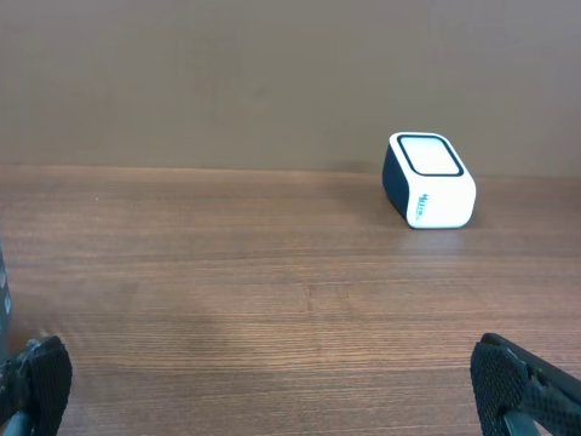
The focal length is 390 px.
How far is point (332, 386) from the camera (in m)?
0.287
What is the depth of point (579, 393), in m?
0.068
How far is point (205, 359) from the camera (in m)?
0.301
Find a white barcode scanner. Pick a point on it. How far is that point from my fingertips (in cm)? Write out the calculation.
Where the fingertips would meet: pixel (269, 358), depth ≈ 9.5 cm
White barcode scanner: pixel (430, 185), depth ≈ 46.8 cm
Ahead = object depth - fingertip depth = 46.8 - 9.5 = 37.3 cm
Right of the fingertips ≈ 18.8 cm
Down from the fingertips ≈ -7.3 cm
Total distance = sqrt(ahead^2 + right^2 + down^2) = sqrt(37.3^2 + 18.8^2 + (-7.3)^2) = 42.4 cm
